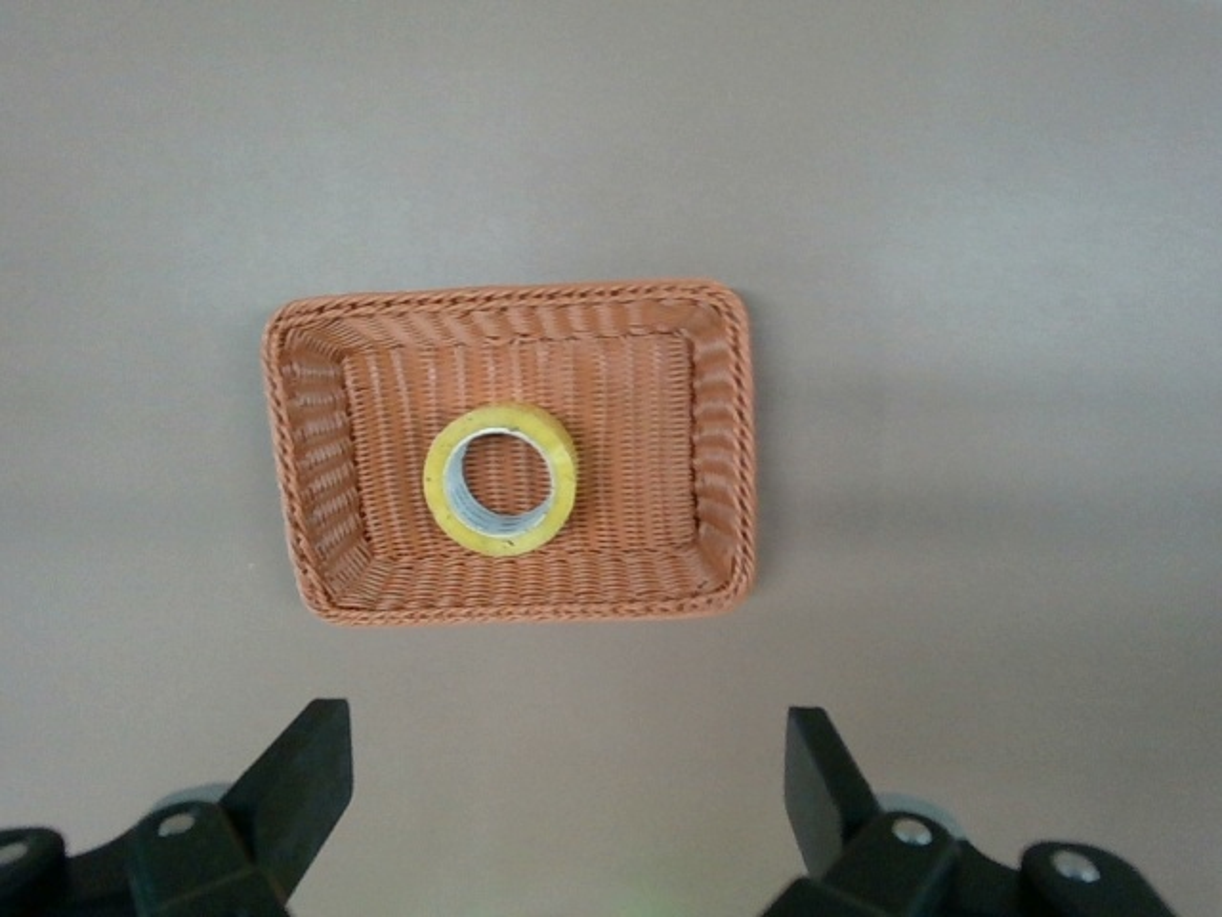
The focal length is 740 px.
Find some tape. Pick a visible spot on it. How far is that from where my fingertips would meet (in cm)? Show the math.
Where the fingertips would meet: at (570, 746), depth ≈ 16.4 cm
Tape: at (489, 533), depth ≈ 55.4 cm
Ahead = object depth - fingertip depth = 55.4 - 16.4 = 39.0 cm
Right of the fingertips ≈ -8.5 cm
Down from the fingertips ≈ -1.2 cm
Distance = √(ahead² + right² + down²) = √(39.0² + (-8.5)² + (-1.2)²) = 39.9 cm
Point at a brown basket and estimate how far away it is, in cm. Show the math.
Pixel: (638, 363)
Edges: (277, 464), (752, 445)
Size in the image = √((752 - 277)² + (464 - 445)²) = 475 px
True size ≈ 34.6 cm
Distance from the camera = focal length · true size / size in the image = 740 · 34.6 / 475 = 53.9 cm
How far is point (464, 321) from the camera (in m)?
0.539
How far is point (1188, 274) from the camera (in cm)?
56.1
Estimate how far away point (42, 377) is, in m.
0.587
